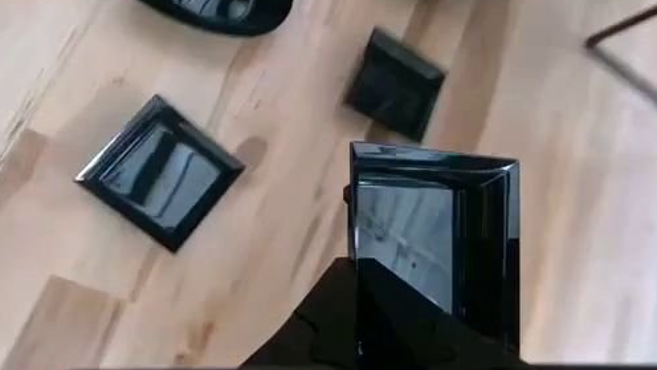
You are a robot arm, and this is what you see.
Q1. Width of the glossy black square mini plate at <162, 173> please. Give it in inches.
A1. 2.4 inches

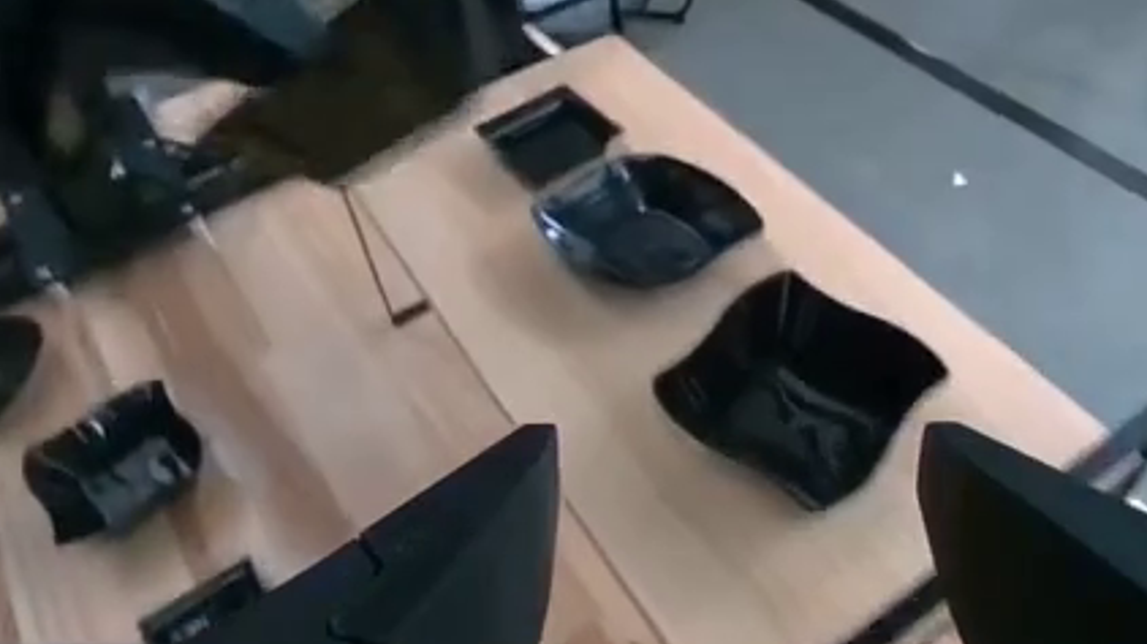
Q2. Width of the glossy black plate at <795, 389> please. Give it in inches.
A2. 3.2 inches

